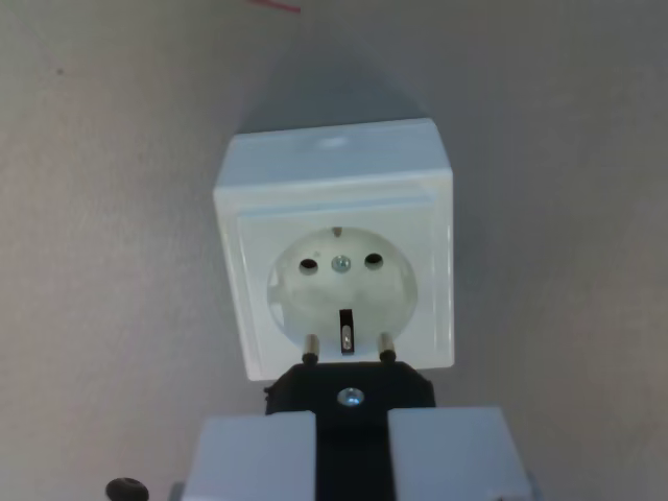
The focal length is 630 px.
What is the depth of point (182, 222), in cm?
21.3
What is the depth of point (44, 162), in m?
0.204
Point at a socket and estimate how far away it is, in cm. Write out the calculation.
Pixel: (335, 214)
Opposite edges: (226, 257), (450, 241)
Apparent size = √((450 − 226)² + (257 − 241)²) = 225 px
True size ≈ 5.8 cm
Distance = focal length × true size / apparent size = 630 × 5.8 / 225 = 16.2 cm
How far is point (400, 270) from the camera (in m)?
0.176
